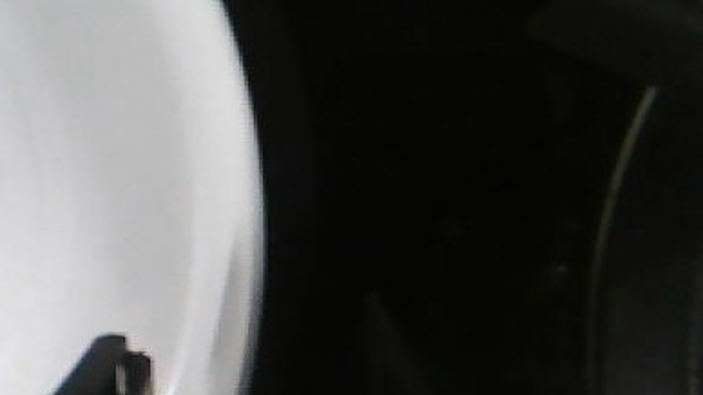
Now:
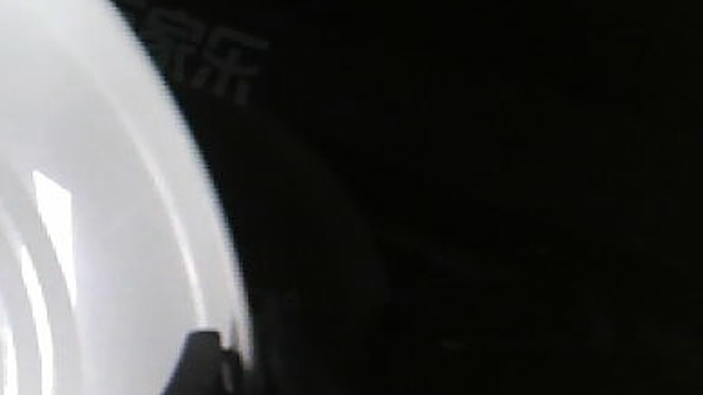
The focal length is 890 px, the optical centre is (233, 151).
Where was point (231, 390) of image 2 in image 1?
on the gripper
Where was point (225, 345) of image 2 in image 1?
on the gripper
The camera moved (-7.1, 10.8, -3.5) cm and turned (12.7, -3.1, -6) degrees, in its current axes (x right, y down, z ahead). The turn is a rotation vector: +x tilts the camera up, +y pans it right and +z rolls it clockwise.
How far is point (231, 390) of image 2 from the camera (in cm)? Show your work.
Match in image 1: it moves with the camera, so can't triangulate
Depth by eye ≈ 9.4 cm
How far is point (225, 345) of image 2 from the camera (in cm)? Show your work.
Match in image 1: it moves with the camera, so can't triangulate
Depth by eye ≈ 10.6 cm
